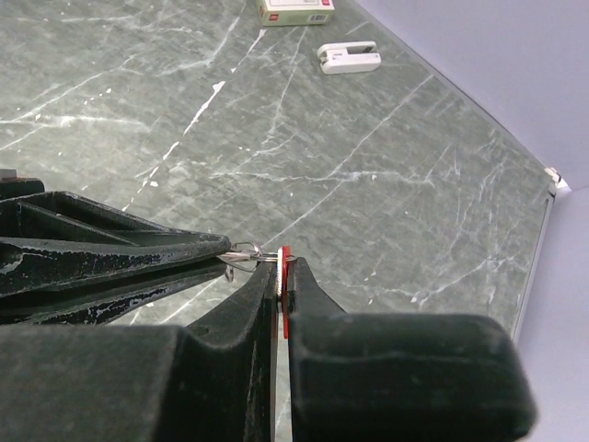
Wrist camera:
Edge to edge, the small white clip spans 4.3 cm.
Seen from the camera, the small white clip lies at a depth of 55.5 cm.
